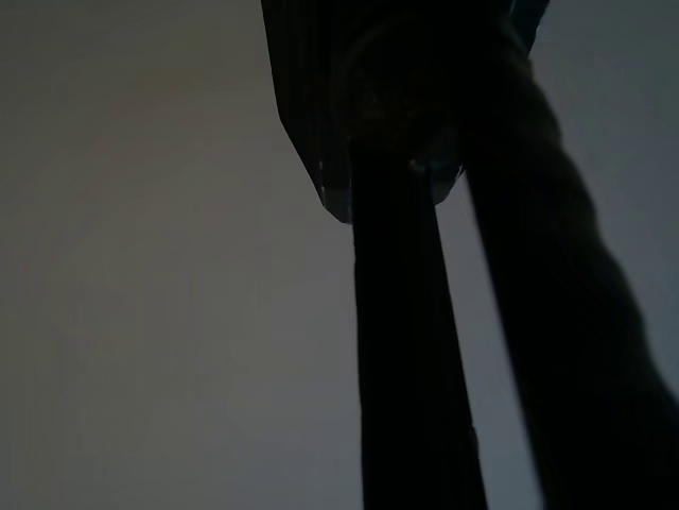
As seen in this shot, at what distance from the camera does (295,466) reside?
38.5cm

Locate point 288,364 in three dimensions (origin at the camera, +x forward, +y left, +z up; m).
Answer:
(0.415, 0.053, -0.101)

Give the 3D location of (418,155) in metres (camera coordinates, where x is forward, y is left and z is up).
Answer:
(0.065, -0.012, 0.016)

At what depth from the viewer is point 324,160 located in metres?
0.07

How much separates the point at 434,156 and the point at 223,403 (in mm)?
393

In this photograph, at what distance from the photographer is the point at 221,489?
0.38 m

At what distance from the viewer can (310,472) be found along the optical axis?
1.257 feet

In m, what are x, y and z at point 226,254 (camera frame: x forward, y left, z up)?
(0.451, 0.123, 0.008)

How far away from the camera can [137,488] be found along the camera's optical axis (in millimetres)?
380

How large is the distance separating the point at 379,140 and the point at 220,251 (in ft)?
1.34

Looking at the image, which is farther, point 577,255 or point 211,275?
point 211,275

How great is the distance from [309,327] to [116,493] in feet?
0.75

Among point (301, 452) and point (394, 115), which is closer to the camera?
point (394, 115)

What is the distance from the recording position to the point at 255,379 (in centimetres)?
41.1

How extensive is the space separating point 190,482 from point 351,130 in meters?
0.41

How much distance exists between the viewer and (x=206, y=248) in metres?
0.45

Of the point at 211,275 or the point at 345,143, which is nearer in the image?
the point at 345,143

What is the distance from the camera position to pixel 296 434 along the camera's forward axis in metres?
0.39

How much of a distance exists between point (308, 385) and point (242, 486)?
106 millimetres

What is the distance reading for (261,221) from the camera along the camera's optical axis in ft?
1.51

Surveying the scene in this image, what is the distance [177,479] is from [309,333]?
17.9 cm
